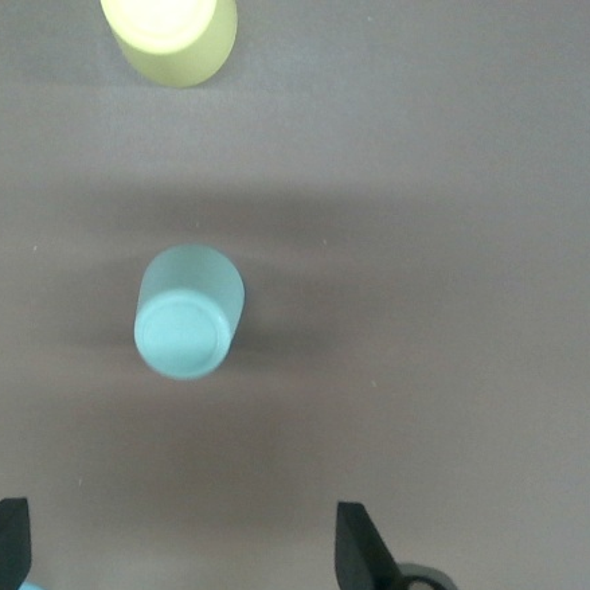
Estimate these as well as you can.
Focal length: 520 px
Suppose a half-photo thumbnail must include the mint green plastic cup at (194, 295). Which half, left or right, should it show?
left
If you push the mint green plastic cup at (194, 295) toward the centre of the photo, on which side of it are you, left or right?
left
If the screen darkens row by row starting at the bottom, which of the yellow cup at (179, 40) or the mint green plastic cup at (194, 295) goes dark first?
the mint green plastic cup
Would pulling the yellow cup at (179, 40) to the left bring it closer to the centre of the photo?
no
